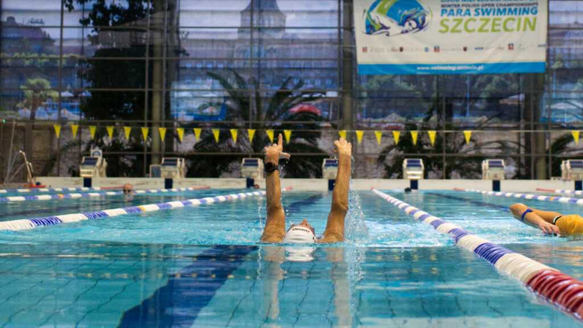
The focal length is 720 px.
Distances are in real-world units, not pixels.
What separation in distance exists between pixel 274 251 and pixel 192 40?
53.6 ft

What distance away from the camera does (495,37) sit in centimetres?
1784

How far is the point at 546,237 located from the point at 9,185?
39.3 ft

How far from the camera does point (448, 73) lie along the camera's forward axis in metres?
18.0

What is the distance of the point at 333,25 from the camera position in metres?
19.5

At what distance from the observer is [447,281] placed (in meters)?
2.93

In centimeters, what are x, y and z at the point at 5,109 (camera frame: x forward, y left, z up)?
(1920, 758, 144)

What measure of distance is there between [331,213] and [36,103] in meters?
16.4

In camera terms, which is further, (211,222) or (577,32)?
(577,32)

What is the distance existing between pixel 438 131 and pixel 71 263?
53.4 feet

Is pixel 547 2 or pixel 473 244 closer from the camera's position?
pixel 473 244

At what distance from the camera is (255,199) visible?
11922mm

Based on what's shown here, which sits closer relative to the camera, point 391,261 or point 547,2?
point 391,261

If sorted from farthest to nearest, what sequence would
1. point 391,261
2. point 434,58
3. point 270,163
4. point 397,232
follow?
point 434,58 > point 397,232 > point 270,163 > point 391,261

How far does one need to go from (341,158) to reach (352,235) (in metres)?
0.95

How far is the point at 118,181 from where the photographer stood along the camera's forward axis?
17.0 meters

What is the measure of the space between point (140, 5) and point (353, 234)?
15738 millimetres

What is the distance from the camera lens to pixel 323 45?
1938 cm

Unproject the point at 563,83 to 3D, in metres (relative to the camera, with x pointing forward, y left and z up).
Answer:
(18.89, -7.10, 2.10)

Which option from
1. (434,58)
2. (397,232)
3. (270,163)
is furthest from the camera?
(434,58)

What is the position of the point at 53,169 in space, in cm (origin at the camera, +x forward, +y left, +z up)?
(1914, 630, -14)

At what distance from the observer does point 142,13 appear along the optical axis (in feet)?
64.5

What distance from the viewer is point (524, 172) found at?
1884 cm
